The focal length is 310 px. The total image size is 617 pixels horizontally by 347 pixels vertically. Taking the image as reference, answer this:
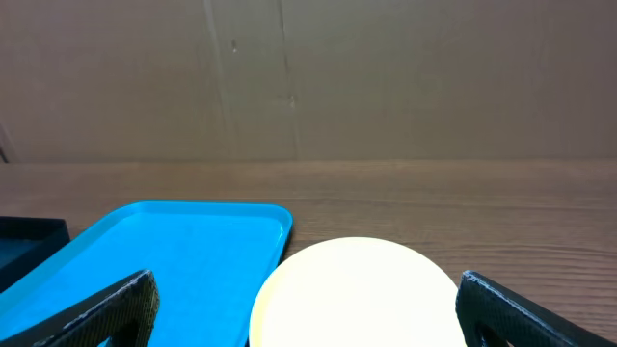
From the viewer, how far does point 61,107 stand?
744mm

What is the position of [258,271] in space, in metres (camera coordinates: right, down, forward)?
(-0.055, 0.116, 0.367)

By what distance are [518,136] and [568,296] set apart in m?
0.346

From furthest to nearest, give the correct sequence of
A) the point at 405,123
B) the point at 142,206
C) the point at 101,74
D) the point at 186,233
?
the point at 101,74
the point at 405,123
the point at 142,206
the point at 186,233

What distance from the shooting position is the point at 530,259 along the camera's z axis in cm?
34.2

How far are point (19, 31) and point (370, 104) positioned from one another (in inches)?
30.62

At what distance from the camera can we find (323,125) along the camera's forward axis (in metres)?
0.624

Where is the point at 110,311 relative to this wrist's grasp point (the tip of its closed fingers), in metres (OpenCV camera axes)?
(-0.046, -0.002, -0.022)

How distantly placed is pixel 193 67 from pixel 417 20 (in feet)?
1.414

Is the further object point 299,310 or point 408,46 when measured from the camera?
point 408,46

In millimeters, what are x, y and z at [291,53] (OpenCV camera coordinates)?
(-26, -220, 578)

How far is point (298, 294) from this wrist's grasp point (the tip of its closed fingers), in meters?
0.236

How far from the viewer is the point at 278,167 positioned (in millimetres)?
642

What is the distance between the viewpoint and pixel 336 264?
34.1cm

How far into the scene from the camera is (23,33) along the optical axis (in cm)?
68.1

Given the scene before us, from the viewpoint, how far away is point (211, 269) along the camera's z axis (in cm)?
37.5

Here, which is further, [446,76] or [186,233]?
[446,76]

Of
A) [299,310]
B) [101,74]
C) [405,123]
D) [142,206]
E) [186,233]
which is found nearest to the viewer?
[299,310]

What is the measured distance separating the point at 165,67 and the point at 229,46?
6.09 inches

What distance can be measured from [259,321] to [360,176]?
0.343 meters

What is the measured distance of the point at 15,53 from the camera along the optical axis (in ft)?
2.324

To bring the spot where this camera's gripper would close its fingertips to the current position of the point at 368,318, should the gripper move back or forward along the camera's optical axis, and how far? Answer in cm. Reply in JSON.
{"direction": "forward", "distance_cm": 18.9}

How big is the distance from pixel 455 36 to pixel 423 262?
0.398m

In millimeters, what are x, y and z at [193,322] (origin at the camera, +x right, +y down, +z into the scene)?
(-111, 149, 308)

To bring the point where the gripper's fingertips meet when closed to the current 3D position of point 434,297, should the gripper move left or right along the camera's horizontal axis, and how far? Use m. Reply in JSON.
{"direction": "right", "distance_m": 0.118}

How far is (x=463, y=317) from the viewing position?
0.301ft

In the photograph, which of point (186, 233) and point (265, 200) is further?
point (265, 200)
